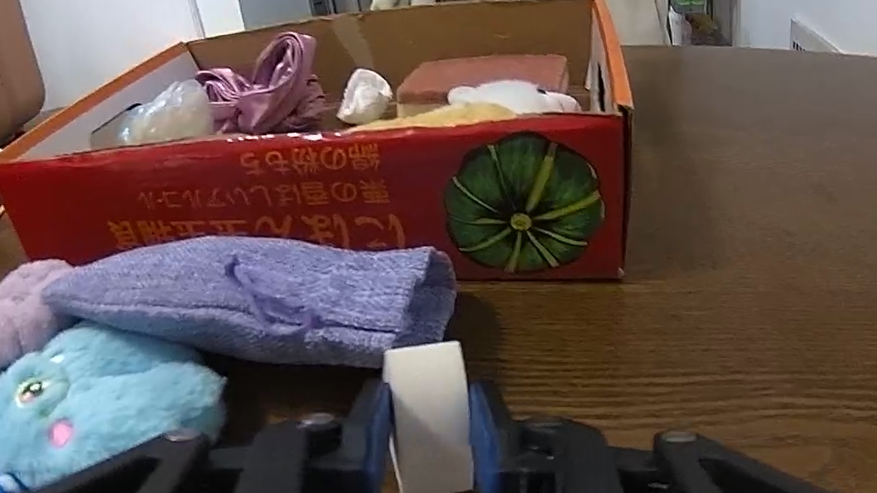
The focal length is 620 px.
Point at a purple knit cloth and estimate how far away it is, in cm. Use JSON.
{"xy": [254, 299], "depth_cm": 17.2}
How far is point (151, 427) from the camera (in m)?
0.158
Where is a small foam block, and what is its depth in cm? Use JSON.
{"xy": [425, 89], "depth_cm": 35.7}
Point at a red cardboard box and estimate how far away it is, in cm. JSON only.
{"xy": [526, 198], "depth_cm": 21.7}
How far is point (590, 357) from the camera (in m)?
0.201
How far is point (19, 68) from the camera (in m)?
0.546
